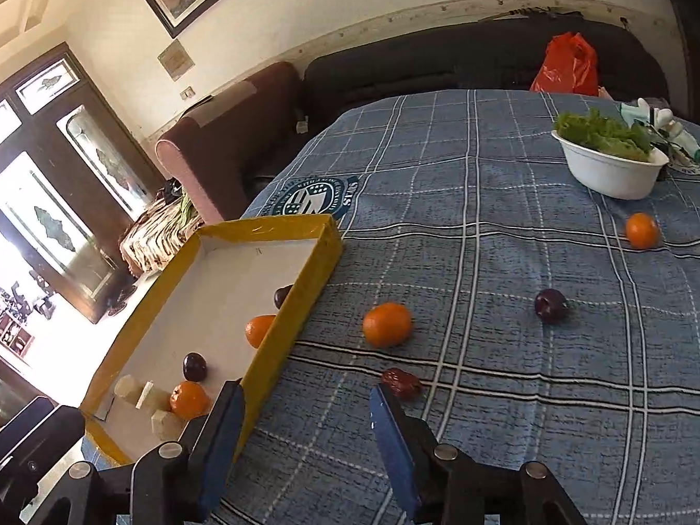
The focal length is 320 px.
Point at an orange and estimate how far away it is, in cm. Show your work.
Position in the image: (386, 326)
Endpoints: (363, 329), (411, 319)
Apparent span = sqrt((411 - 363)**2 + (329 - 319)**2) = 49 px
True span ~ 3.7 cm
Depth = focal length * true span / apparent span = 320 * 3.7 / 49 = 24.2 cm
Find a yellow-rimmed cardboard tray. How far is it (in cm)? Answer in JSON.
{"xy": [221, 282], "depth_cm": 39.5}
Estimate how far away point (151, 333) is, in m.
0.386
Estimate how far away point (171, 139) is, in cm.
112.3
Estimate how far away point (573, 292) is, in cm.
18.5
